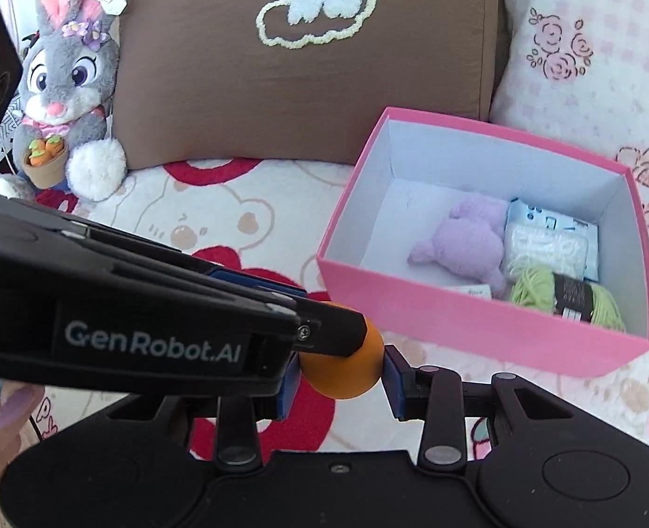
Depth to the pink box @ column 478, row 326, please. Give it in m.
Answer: 0.249m
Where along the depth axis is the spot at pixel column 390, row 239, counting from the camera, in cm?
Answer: 38.5cm
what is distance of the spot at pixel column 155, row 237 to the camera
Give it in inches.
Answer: 18.1in
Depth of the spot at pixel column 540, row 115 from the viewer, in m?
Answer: 0.302m
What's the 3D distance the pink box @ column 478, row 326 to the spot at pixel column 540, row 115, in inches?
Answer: 9.7in
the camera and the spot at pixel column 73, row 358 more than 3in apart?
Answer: No
